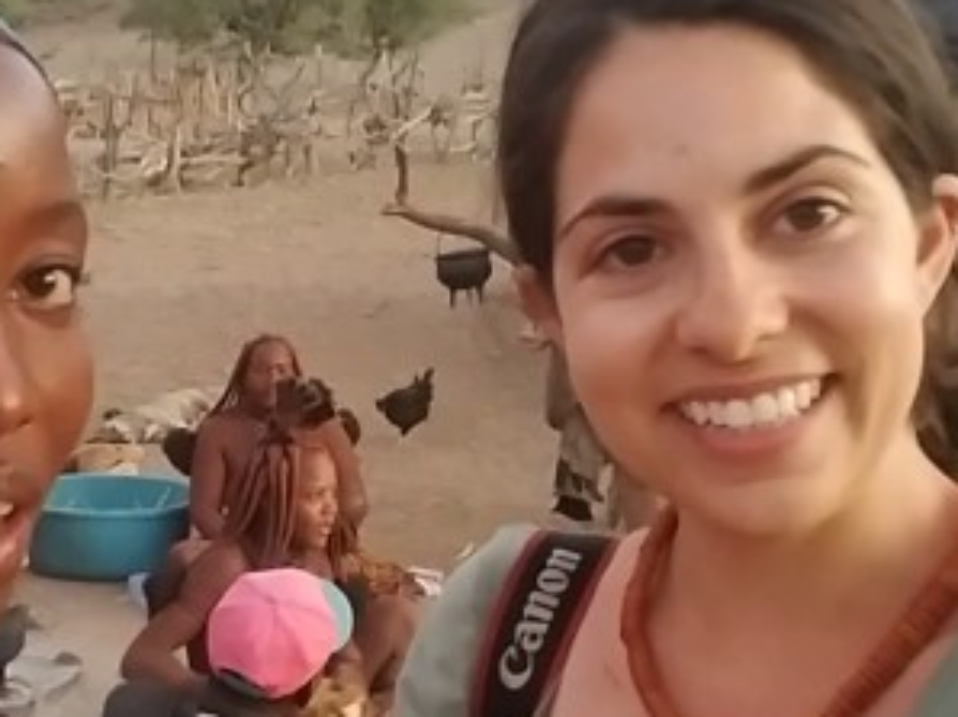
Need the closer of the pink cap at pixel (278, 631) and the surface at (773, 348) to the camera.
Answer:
The surface at (773, 348)
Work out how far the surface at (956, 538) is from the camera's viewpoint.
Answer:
Approximately 239 cm
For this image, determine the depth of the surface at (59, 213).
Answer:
Approximately 233 cm
